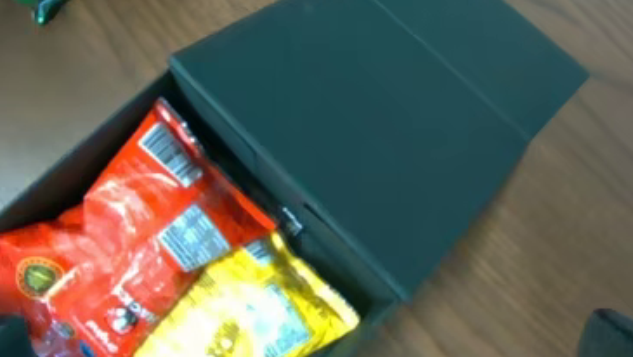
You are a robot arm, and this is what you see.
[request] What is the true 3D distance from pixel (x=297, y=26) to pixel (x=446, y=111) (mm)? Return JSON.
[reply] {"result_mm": 123}
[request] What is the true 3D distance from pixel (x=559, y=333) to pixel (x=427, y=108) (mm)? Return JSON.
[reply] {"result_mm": 180}
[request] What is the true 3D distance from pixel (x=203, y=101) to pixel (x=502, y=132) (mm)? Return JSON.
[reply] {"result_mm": 222}
